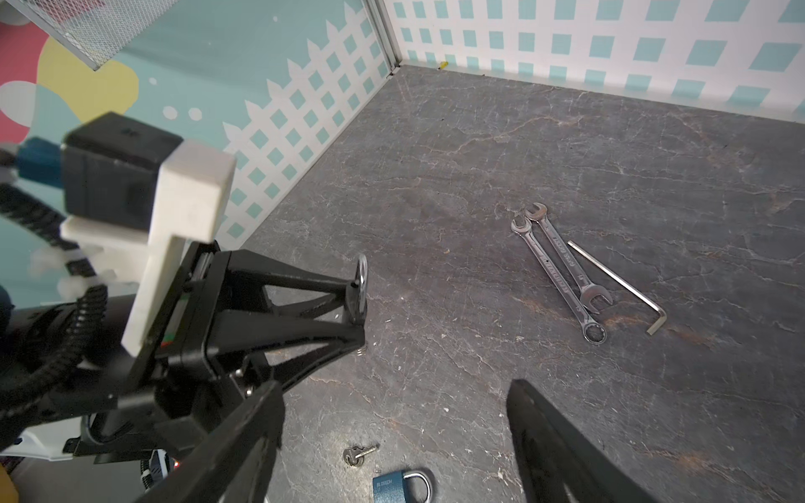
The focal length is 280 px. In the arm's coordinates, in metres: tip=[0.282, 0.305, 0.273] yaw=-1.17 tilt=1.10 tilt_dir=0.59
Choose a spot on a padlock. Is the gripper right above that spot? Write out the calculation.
Padlock: at (390, 486)
Going straight down, the gripper lands at: (482, 430)
Offset right in the image ~ -0.100 m
Offset up in the image ~ -0.044 m
Image right, in the arm's axes = (cos(yaw), sin(yaw)) = (cos(-1.17), sin(-1.17)) = (0.390, -0.921)
Image up, in the arm's axes = (-sin(yaw), cos(yaw)) = (0.921, 0.390)
Move = offset right * image right + offset up * image up = -0.100 * (0.390, -0.921) + (-0.044) * (0.921, 0.390) = (-0.080, 0.075) m
Target = tip + move = (0.282, 0.305) + (-0.080, 0.075) = (0.202, 0.380) m
Distance to move = sqrt((-0.080)**2 + 0.075**2) = 0.110 m
Lined up (within 0.02 m)? 0.110 >= 0.02, so no
